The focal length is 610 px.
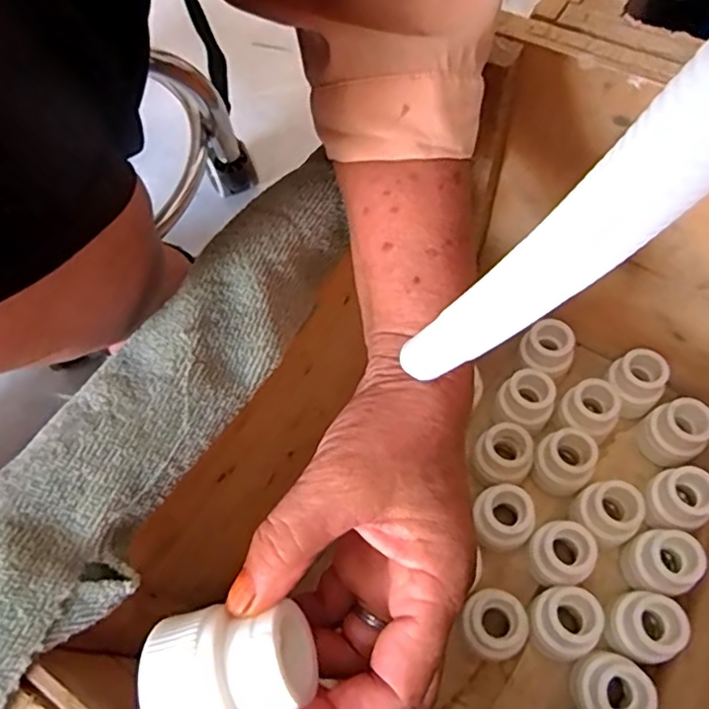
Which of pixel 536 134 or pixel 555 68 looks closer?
pixel 555 68

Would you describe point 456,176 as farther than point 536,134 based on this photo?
No

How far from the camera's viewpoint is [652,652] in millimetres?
385

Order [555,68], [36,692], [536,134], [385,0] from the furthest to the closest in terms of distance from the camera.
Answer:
[536,134] → [555,68] → [385,0] → [36,692]

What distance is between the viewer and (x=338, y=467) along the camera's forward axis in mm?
199

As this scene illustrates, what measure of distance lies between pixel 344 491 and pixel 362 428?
22 mm

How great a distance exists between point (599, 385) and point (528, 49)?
0.25m

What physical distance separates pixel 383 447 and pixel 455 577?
4.7cm

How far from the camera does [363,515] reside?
199 mm

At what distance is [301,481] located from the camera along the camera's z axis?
0.20 m

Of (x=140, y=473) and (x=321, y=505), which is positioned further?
(x=140, y=473)

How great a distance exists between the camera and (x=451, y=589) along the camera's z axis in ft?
0.65

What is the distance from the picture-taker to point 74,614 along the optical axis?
0.21 metres

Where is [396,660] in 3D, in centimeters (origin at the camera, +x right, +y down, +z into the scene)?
(1.3, 9.7, 19.4)

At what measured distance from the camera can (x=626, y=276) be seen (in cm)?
44.9

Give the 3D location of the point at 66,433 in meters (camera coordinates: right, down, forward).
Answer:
(-0.103, 0.028, 0.220)

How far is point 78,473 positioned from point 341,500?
94 millimetres

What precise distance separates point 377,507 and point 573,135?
0.904ft

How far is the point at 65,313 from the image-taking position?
0.601ft

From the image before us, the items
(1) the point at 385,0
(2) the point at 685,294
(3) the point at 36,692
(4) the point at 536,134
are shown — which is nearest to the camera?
(3) the point at 36,692

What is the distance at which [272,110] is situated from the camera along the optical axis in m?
0.71

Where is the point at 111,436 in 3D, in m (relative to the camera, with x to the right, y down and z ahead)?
(-0.087, 0.030, 0.220)

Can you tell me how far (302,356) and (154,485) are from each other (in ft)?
0.49
